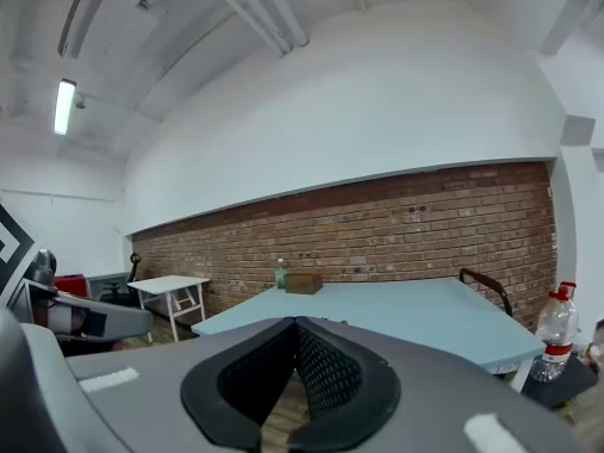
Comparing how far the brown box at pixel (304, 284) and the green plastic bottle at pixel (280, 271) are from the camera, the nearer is the brown box.
